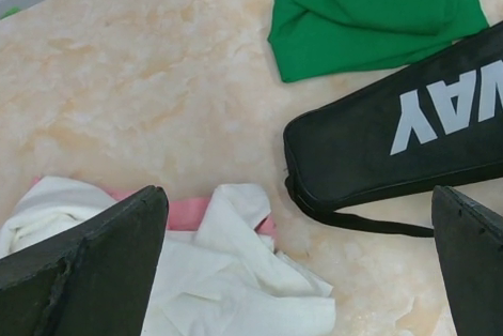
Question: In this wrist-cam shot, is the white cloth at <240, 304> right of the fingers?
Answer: no

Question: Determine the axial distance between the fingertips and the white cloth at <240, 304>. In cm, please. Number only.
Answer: 5.2

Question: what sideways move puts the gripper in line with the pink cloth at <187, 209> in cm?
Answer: left 9.8

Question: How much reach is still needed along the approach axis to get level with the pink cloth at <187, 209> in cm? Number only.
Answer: 13.7

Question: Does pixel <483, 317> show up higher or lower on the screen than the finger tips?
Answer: lower

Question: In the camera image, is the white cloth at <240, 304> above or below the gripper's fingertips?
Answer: below

